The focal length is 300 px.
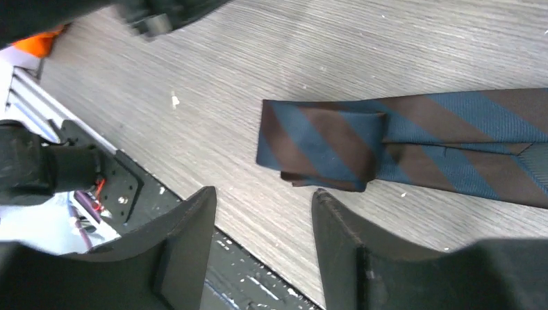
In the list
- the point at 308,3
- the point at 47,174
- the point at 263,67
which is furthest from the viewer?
the point at 47,174

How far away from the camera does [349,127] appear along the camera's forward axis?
0.711 ft

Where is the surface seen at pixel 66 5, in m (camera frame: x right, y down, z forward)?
(-0.104, -0.075, 0.148)

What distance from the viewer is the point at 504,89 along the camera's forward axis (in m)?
0.203

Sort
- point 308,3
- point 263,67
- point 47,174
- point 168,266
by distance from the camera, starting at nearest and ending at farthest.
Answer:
1. point 168,266
2. point 308,3
3. point 263,67
4. point 47,174

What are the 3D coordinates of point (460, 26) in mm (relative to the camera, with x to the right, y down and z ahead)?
(137, -94, 222)

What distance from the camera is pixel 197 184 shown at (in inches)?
13.50

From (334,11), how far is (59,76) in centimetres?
45.7

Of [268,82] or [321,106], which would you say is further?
[268,82]

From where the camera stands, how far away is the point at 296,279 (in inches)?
11.24

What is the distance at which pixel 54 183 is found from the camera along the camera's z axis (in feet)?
1.181

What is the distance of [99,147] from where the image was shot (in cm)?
42.1

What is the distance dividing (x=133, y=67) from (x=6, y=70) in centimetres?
35.7

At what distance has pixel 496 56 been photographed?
212 millimetres

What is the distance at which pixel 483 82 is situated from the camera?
0.216 meters

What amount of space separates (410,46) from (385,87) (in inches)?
1.41

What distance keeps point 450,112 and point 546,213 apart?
0.089 meters

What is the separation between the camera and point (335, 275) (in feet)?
0.331

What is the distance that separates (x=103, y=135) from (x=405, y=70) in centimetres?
39.7

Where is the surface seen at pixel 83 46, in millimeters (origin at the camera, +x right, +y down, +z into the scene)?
(-289, -164, 447)

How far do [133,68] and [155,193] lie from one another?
168mm

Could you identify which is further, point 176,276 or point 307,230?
point 307,230

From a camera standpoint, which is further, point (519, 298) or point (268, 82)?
point (268, 82)
